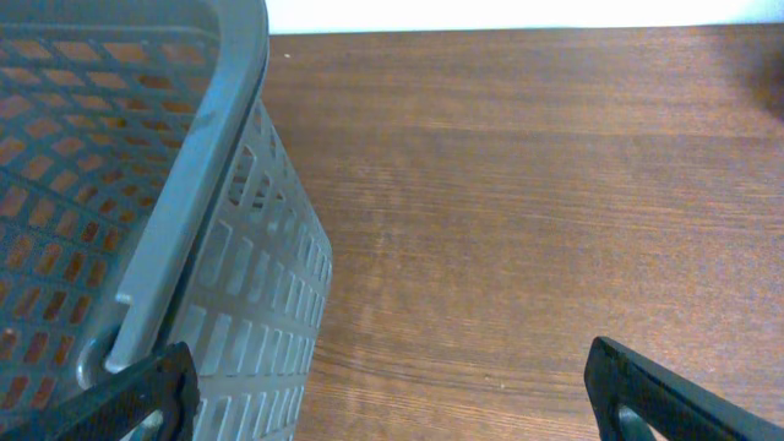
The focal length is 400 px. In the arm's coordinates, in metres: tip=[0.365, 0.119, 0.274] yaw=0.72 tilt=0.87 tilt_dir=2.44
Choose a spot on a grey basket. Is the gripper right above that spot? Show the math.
Grey basket: at (164, 243)
Spot straight below the gripper: (444, 384)
Gap right in the image ≈ -0.069 m
Gap up in the image ≈ 0.034 m
Image right, in the arm's axes = (cos(yaw), sin(yaw)) = (cos(0.72), sin(0.72)) = (0.752, 0.659)
Image up, in the arm's axes = (-sin(yaw), cos(yaw)) = (-0.659, 0.752)
Move = gap right * image right + gap up * image up = -0.069 * (0.752, 0.659) + 0.034 * (-0.659, 0.752) = (-0.074, -0.020) m
Goal = tip + move = (0.365, 0.119) + (-0.074, -0.020) = (0.291, 0.099) m
Distance to move = sqrt((-0.074)^2 + (-0.020)^2) = 0.077 m
Lined up (within 0.02 m)? 0.077 >= 0.02, so no
